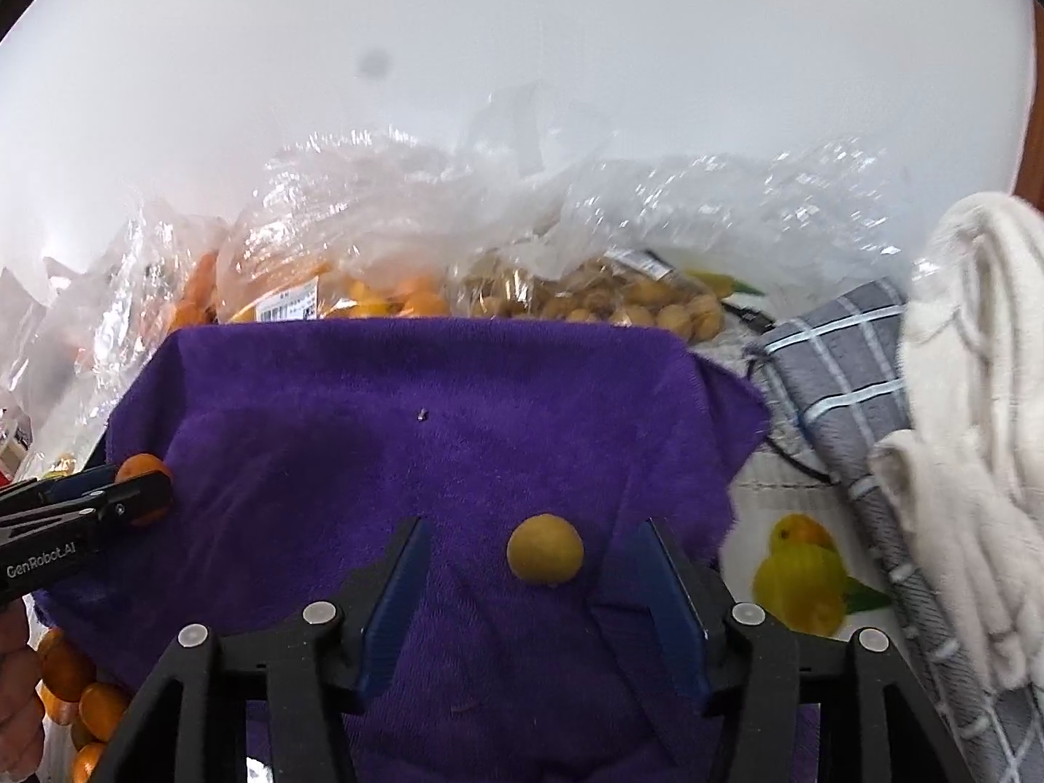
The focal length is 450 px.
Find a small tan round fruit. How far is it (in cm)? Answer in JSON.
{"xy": [546, 552], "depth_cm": 15.2}
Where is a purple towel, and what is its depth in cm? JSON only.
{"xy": [530, 719], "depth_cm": 12.8}
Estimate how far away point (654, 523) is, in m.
0.104
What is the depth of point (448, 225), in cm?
25.0
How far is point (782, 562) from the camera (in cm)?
16.7
